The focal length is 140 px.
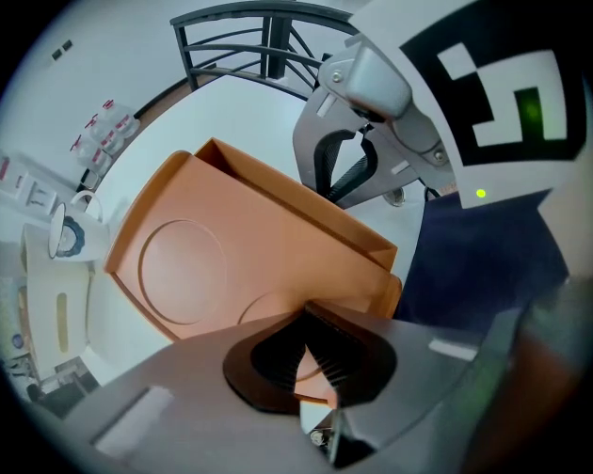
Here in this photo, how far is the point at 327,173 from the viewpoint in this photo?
0.426 feet

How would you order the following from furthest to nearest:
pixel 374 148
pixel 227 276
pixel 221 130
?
1. pixel 221 130
2. pixel 227 276
3. pixel 374 148

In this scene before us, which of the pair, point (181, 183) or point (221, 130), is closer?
point (181, 183)

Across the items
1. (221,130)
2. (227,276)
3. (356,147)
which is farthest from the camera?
(356,147)

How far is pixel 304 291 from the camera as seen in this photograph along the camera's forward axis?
0.107 metres

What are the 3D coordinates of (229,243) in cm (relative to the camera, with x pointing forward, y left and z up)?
(10.5, 5.3, -0.5)

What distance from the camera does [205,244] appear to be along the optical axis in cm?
10.2

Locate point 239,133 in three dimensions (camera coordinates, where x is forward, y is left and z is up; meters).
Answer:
(0.190, 0.092, 0.167)

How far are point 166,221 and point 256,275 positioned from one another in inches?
3.77

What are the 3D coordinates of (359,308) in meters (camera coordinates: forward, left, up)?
(0.110, -0.054, -0.062)

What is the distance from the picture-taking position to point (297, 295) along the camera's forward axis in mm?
106

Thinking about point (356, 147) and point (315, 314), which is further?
point (356, 147)

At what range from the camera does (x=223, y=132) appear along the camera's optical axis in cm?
18.6

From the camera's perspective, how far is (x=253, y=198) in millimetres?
115

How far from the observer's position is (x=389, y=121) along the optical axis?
0.055m

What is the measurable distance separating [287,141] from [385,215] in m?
0.197

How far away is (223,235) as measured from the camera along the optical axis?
0.347 feet

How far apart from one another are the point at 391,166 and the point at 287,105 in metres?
0.271

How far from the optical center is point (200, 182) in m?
0.110

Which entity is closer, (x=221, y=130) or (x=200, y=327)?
(x=200, y=327)

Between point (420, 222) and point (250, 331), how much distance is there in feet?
1.038

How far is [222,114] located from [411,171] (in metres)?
0.305

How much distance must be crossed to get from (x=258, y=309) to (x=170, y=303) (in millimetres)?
75
